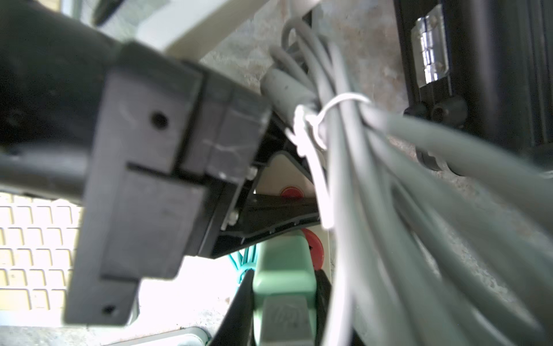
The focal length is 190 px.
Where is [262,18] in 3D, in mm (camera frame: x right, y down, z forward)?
(-14, -105, 144)

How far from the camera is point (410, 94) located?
0.141 meters

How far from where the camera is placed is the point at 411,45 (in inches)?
5.11

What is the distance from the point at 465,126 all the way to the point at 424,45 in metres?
0.053

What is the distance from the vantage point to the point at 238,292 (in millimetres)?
72

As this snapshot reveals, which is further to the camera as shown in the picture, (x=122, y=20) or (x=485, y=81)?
(x=122, y=20)

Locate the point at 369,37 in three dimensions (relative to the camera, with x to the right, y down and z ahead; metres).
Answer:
(0.065, -0.092, 0.144)

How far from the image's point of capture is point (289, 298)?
2.91 inches

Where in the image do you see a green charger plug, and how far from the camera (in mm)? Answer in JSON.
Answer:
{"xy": [281, 263], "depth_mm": 81}

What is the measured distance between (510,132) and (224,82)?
0.126 metres

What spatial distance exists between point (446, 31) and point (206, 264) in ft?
0.709

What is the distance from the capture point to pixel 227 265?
16.4 centimetres

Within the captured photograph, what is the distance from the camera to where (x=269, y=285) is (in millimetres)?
75

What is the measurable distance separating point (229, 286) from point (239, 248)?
0.337ft

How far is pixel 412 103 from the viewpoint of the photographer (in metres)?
0.140

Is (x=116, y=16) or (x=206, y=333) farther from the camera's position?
(x=206, y=333)

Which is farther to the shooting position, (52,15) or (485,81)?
(485,81)

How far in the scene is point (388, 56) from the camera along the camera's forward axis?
0.475 ft
